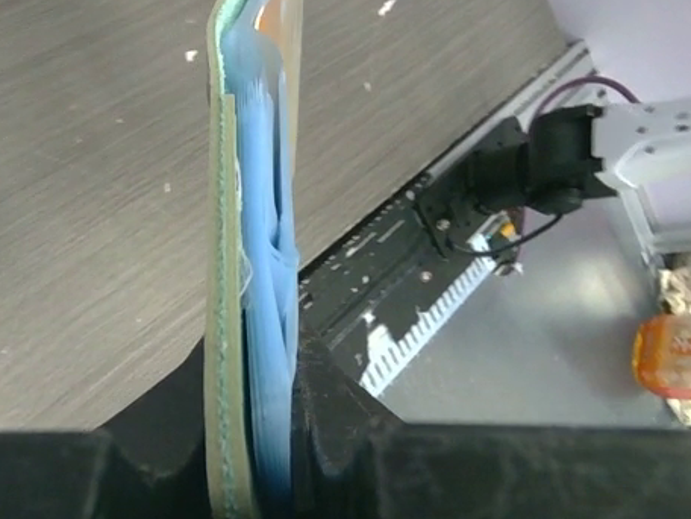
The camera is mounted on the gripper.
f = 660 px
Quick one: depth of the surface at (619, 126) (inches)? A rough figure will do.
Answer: It's 22 inches away.
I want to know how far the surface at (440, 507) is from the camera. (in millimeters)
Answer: Roughly 32 millimeters.
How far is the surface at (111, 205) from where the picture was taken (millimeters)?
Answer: Estimated at 438 millimeters.
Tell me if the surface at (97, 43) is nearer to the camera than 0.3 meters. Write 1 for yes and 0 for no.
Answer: 0
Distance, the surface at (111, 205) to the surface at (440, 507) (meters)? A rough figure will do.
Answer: Approximately 0.44 meters.
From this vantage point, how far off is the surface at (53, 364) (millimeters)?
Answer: Maybe 404 millimeters.
